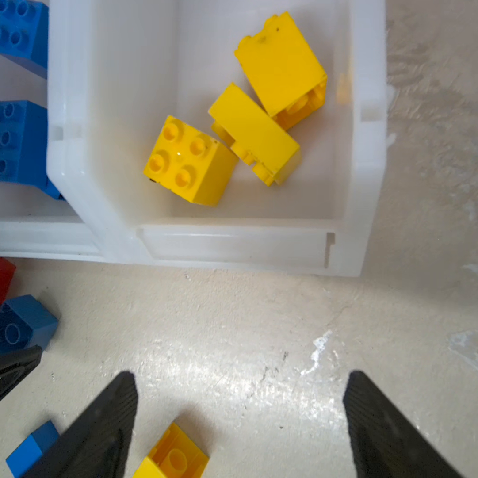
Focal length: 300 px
Q: To get the blue lego located at (20, 32) over to the yellow lego located at (191, 164), would it have to go right or left in the image?
A: Right.
Q: In the image, does the blue lego located at (20, 32) appear up or down from the yellow brick located at (247, 129)?
A: Up.
Q: Looking at this image, is the yellow brick located at (247, 129) placed to the right or the left of the blue lego located at (20, 32)?
A: Right.
Q: The direction from the yellow lego located at (191, 164) to the blue lego located at (20, 32) in the image: down or up?
A: Up.
